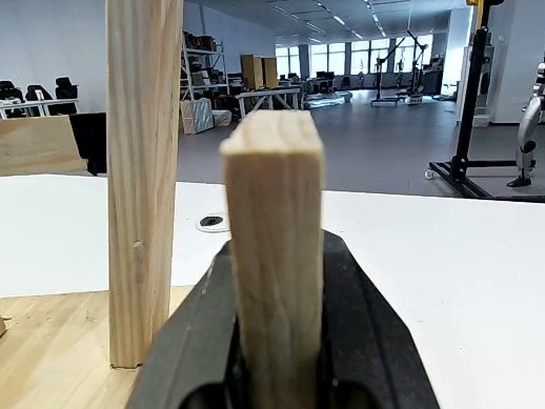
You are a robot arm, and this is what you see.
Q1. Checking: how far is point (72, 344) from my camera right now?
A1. 15.2 centimetres

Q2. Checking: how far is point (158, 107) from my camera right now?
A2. 11.3 centimetres

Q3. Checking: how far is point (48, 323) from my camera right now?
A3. 17.0 centimetres

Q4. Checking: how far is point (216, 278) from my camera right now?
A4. 6.9 centimetres

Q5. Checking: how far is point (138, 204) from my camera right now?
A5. 11.8 centimetres

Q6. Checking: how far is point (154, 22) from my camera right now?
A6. 10.4 centimetres

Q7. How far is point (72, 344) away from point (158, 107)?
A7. 12.2 centimetres

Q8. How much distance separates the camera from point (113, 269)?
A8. 12.7 centimetres

